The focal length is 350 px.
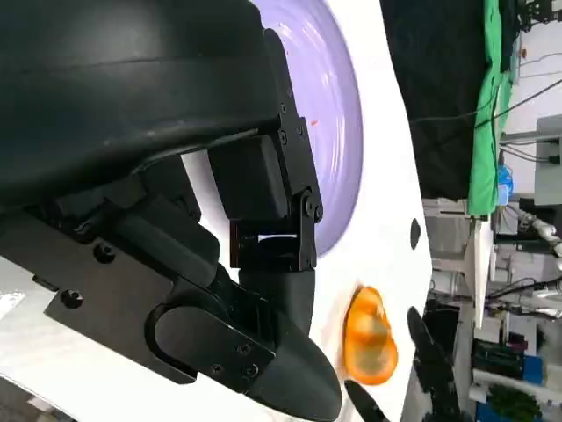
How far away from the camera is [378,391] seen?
19.66 inches

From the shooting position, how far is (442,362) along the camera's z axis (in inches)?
12.89

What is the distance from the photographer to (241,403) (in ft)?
0.799

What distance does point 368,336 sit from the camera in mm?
374

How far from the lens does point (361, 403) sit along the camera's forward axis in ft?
1.132

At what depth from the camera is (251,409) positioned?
0.253 m
